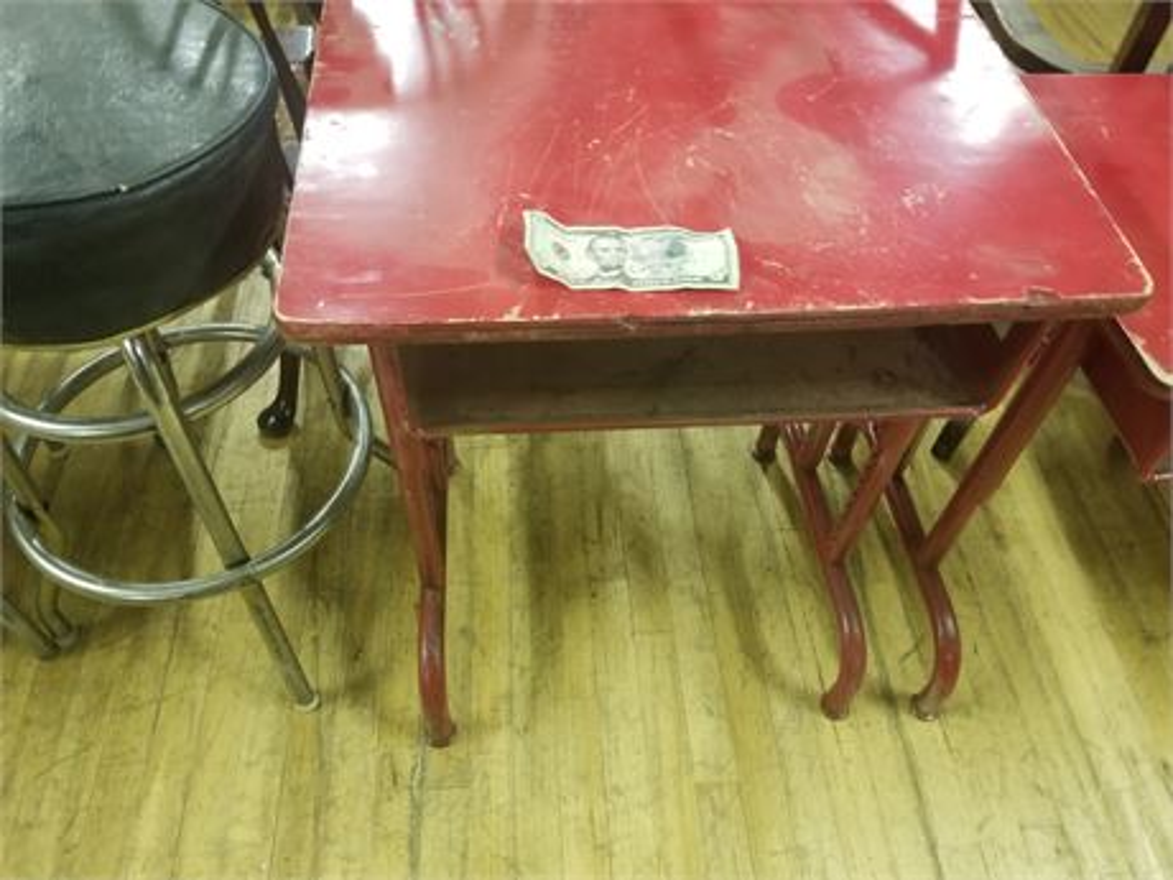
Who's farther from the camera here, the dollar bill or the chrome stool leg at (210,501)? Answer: the chrome stool leg
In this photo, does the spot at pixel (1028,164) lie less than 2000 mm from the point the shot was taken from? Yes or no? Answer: yes
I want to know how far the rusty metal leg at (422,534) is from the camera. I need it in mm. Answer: 1244 mm
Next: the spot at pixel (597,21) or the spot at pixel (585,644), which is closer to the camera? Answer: the spot at pixel (597,21)
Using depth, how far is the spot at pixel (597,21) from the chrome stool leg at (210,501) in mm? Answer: 556 mm
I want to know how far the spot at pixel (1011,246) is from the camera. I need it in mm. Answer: 1002 mm
